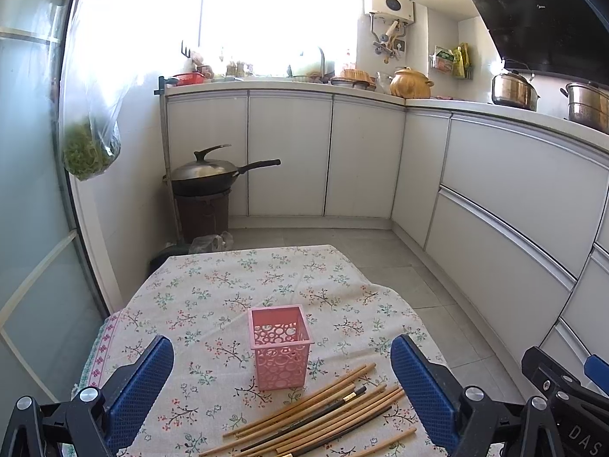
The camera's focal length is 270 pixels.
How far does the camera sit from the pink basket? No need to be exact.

The pink basket sits about 0.31 metres away.

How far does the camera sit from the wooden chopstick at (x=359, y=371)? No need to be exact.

The wooden chopstick at (x=359, y=371) sits about 0.38 metres away.

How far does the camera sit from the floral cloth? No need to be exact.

The floral cloth sits about 0.53 metres away.

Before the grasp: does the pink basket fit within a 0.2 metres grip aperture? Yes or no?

yes

